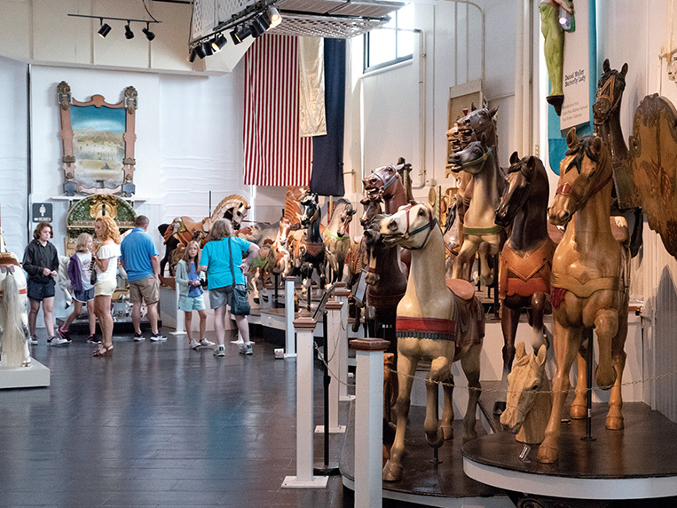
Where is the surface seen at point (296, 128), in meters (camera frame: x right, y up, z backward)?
(-0.87, 2.63, -18.64)

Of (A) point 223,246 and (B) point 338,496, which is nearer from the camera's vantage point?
(B) point 338,496

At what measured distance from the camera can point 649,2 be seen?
18.3 ft

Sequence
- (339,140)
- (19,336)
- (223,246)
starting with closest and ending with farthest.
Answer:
(19,336) → (223,246) → (339,140)

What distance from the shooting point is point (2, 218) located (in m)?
17.4

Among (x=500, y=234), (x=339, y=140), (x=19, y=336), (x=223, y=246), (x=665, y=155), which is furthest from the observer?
(x=339, y=140)

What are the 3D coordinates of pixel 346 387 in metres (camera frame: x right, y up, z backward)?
(0.07, -1.24, -8.25)

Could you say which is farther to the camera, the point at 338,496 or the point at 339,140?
the point at 339,140

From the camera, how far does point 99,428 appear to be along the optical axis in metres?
7.21

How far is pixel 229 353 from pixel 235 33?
447 centimetres

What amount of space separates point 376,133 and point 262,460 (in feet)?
32.6

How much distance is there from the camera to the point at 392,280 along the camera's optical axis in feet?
17.6

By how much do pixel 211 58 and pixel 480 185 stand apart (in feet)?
43.3

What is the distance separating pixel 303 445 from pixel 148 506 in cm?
99

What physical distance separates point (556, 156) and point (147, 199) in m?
12.3

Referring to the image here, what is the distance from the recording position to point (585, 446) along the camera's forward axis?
4.56m

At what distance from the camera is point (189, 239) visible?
54.1 ft

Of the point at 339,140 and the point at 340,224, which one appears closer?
the point at 340,224

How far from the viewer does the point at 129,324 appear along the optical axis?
14.9 meters

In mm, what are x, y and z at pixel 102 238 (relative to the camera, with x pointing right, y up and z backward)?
(-3140, 207, -11962)

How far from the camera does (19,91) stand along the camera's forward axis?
1763 cm

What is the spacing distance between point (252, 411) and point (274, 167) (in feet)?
37.4

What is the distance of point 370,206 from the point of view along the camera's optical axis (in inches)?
216
